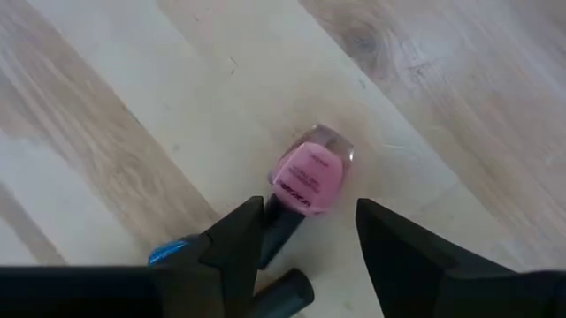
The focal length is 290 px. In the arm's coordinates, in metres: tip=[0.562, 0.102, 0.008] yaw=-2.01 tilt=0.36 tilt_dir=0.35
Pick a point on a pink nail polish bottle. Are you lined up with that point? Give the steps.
Pink nail polish bottle: pixel (309, 175)
Where the gripper would land: (311, 208)
Error right in the image ~ -0.001 m
Error up in the image ~ 0.013 m
Image right, in the arm's axes = (cos(yaw), sin(yaw)) = (cos(-2.01), sin(-2.01)) = (-0.425, -0.905)
Image up, in the arm's axes = (-sin(yaw), cos(yaw)) = (0.905, -0.425)
Move = error right * image right + error up * image up = -0.001 * (-0.425, -0.905) + 0.013 * (0.905, -0.425) = (0.012, -0.005) m
Target = tip + move = (0.562, 0.102) + (0.012, -0.005) = (0.574, 0.097) m
Length of the move = sqrt(0.012**2 + (-0.005)**2) = 0.013 m
Lined up (within 0.02 m)? 0.013 < 0.02, so yes
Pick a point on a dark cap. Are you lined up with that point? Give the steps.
Dark cap: pixel (279, 226)
Where the gripper would land: (311, 208)
Error right in the image ~ -0.014 m
Error up in the image ~ -0.010 m
Image right, in the arm's axes = (cos(yaw), sin(yaw)) = (cos(-2.01), sin(-2.01)) = (-0.425, -0.905)
Image up, in the arm's axes = (-sin(yaw), cos(yaw)) = (0.905, -0.425)
Move = error right * image right + error up * image up = -0.014 * (-0.425, -0.905) + (-0.010) * (0.905, -0.425) = (-0.003, 0.017) m
Target = tip + move = (0.562, 0.102) + (-0.003, 0.017) = (0.559, 0.119) m
Length of the move = sqrt((-0.003)**2 + 0.017**2) = 0.017 m
Lined up (within 0.02 m)? 0.017 < 0.02, so yes
